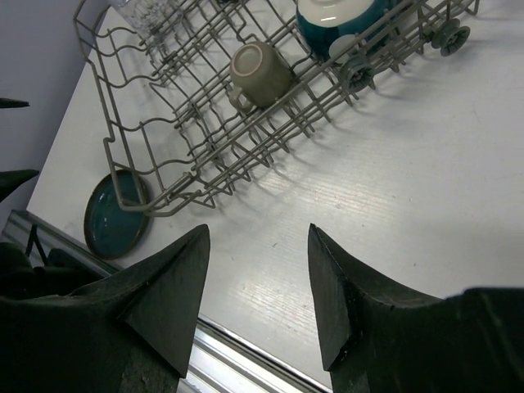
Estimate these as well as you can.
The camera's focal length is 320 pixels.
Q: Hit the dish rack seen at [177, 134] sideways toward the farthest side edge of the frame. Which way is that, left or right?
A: Right
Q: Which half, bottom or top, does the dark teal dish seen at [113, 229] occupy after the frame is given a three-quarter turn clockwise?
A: Bottom
